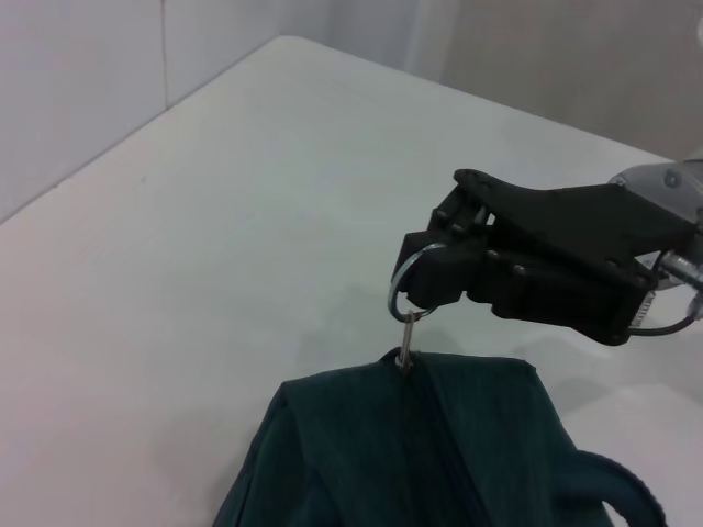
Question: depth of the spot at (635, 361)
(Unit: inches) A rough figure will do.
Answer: Maybe 19 inches.

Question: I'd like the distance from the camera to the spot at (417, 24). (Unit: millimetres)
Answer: Somewhere near 1195 millimetres.

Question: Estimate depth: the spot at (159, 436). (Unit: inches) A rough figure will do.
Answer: That's 15 inches.

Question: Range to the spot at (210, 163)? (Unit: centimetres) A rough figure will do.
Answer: About 57 centimetres from the camera.

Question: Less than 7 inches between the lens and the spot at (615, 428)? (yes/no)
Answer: no

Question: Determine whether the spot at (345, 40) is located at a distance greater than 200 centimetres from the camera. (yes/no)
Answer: no

